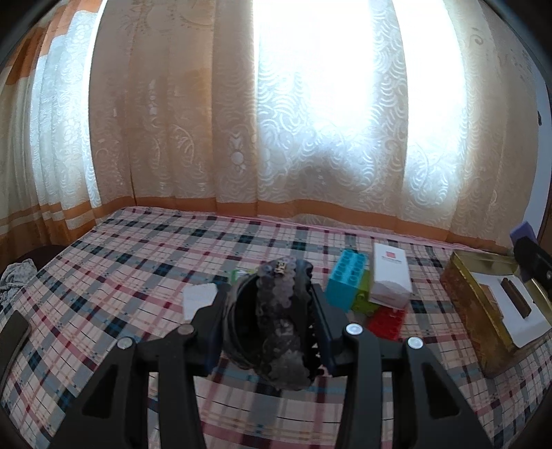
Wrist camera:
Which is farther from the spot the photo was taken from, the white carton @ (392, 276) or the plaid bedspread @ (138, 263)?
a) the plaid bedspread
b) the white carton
a)
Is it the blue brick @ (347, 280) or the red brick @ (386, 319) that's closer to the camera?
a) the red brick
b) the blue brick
a)
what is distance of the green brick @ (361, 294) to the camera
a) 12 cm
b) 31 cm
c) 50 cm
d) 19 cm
d)
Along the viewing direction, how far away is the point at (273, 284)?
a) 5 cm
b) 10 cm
b)
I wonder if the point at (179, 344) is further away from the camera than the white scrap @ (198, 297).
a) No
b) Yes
a)
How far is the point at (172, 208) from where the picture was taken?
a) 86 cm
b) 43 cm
b)
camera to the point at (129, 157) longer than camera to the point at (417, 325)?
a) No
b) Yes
b)
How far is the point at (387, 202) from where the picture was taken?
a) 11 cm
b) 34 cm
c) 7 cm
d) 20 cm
b)
